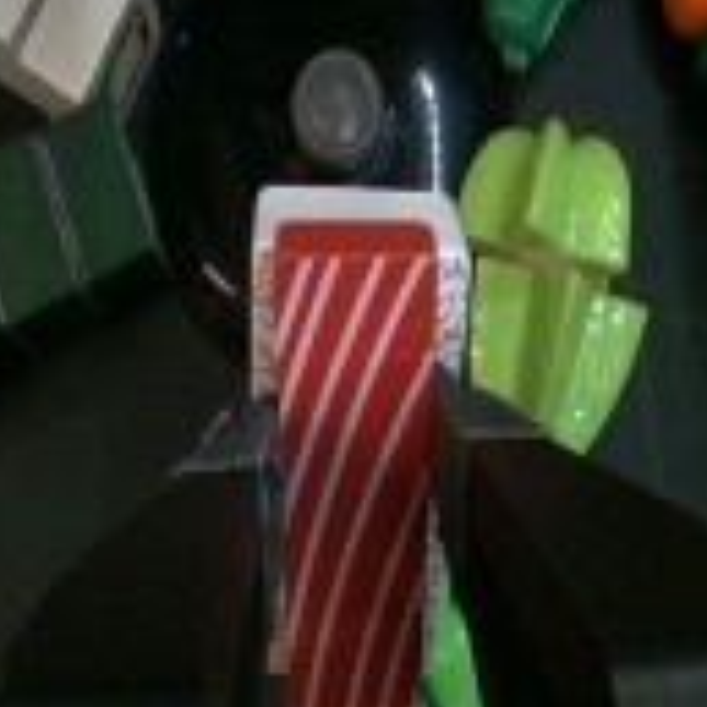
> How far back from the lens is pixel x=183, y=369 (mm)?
255 millimetres
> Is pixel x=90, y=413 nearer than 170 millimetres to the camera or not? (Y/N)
N
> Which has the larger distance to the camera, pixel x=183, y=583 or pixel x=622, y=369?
Pixel x=622, y=369
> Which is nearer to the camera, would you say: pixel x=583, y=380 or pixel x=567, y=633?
Pixel x=567, y=633
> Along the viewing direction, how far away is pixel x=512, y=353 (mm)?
231 millimetres
